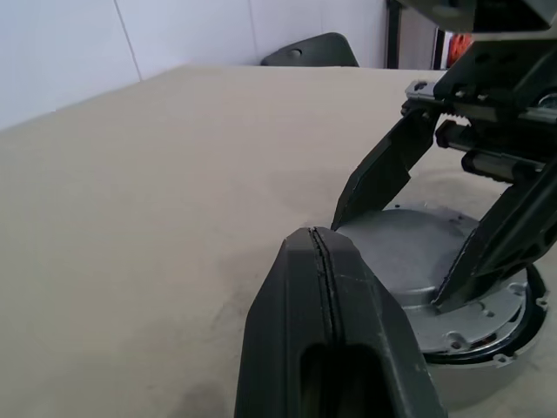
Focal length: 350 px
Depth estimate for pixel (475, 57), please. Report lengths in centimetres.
14.4 centimetres, roughly.
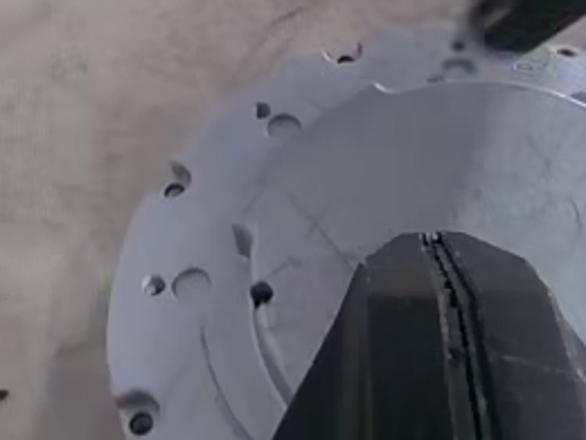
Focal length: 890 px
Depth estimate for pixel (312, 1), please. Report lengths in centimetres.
17.4 centimetres, roughly.
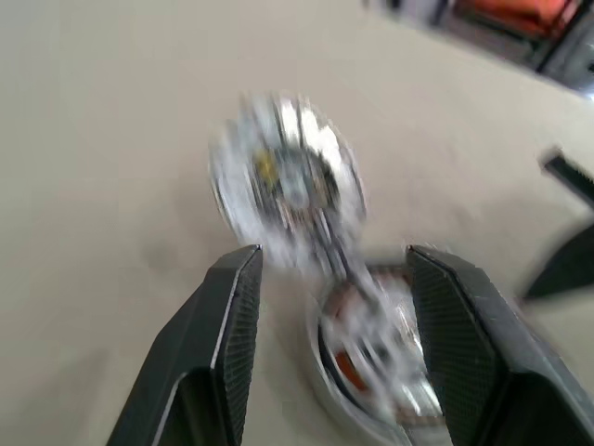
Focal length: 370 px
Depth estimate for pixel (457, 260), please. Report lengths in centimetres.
8.4 centimetres, roughly.
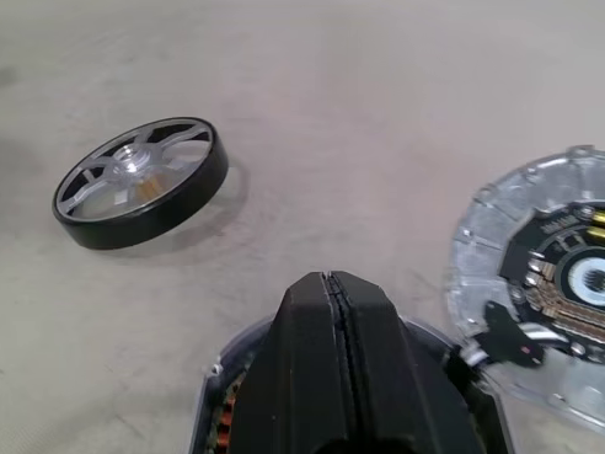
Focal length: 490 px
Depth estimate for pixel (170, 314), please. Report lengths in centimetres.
19.2 centimetres, roughly.
